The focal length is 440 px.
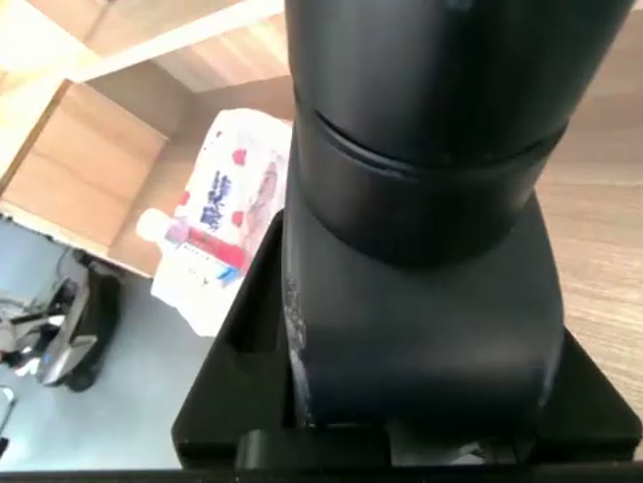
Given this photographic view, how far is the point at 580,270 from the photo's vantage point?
0.409 metres

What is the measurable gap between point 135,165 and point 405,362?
1.124 meters

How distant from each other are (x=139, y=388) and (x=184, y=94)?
1.375 meters

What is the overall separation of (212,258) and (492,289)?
56.2cm

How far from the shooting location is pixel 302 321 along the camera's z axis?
2.53 inches

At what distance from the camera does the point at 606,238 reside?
0.409 meters

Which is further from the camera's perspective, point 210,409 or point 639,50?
point 639,50

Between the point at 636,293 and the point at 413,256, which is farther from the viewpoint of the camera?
the point at 636,293

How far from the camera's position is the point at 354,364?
64 millimetres

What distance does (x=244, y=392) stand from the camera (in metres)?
0.077

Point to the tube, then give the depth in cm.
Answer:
(423,203), 5.7 cm

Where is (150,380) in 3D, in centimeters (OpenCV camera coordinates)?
(-73.3, 59.6, 190.1)

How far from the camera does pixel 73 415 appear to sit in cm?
214.5

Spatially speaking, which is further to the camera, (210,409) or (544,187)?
(544,187)

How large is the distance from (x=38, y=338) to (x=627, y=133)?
250.4 centimetres

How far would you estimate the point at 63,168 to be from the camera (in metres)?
0.975

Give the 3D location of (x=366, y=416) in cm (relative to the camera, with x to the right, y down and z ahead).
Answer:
(0.7, 2.7, 6.8)

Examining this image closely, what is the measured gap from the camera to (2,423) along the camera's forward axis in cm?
255.3
